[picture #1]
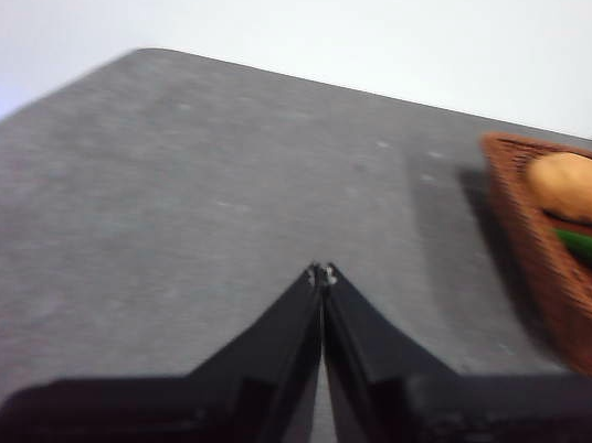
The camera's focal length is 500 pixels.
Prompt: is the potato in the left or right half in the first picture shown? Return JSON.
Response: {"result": "right"}

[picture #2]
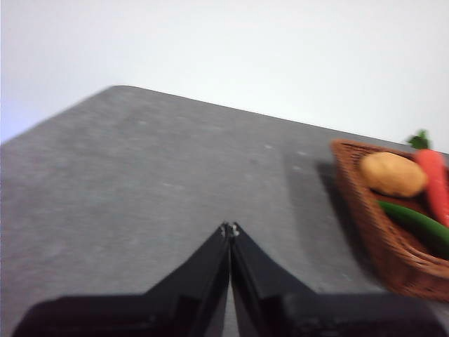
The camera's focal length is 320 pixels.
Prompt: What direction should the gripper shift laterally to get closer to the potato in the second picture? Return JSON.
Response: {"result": "right"}

